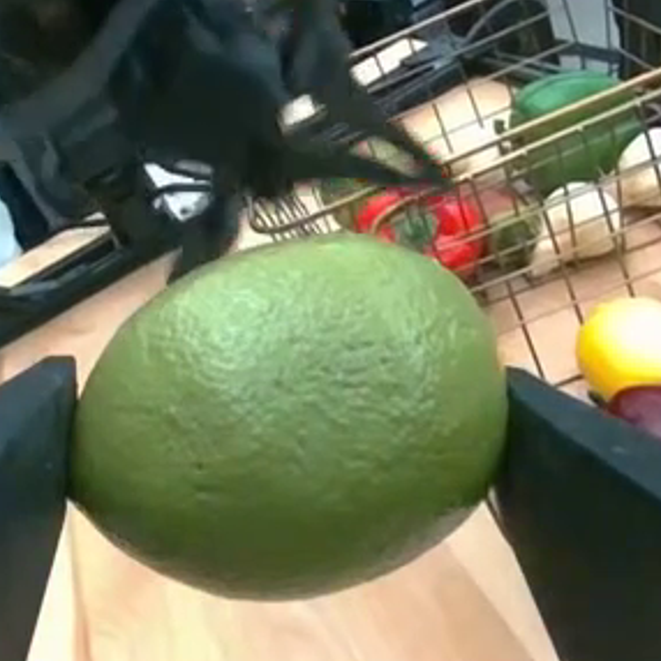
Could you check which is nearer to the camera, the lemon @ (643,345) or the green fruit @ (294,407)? The green fruit.
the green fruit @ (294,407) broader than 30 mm Yep.
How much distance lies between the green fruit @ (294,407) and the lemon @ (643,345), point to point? About 12.5 in.
